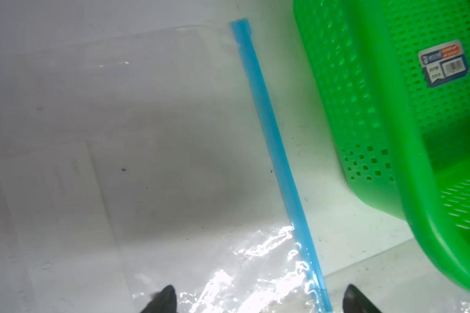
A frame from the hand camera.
Query: Up or down, and how much, to bring the fingers in line with the green basket at pixel [364, 42] in the wrist camera picture?
Result: up: 98 mm
Query: Horizontal alignment with the green basket at pixel [364, 42] requires moving which way, left or right?
Result: right
Query: What is the remaining forward travel for the fingers to reach the green basket at pixel [364, 42]?
Result: 52 mm
